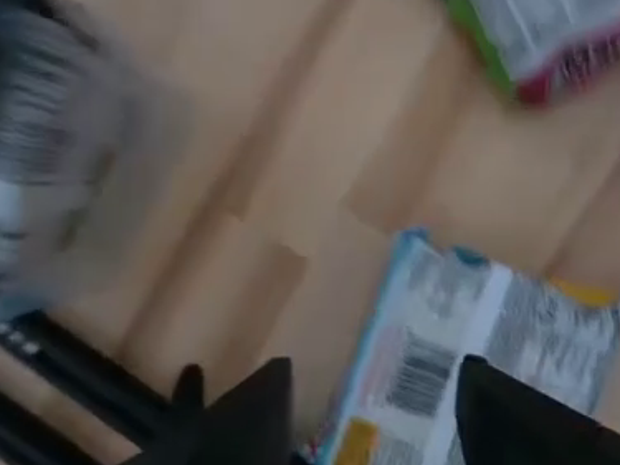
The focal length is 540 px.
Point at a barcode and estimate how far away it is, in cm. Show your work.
Location: (427, 361)
Endpoints: (410, 411), (432, 345)
Size in the image = √((432 - 410)² + (411 - 345)²) = 70 px
True size ≈ 2.9 cm
Depth = focal length · true size / size in the image = 540 · 2.9 / 70 = 22.4 cm
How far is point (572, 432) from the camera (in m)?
0.072
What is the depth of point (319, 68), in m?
0.251
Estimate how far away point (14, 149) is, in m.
0.165
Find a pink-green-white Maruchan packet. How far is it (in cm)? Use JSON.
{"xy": [553, 35], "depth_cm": 19.6}
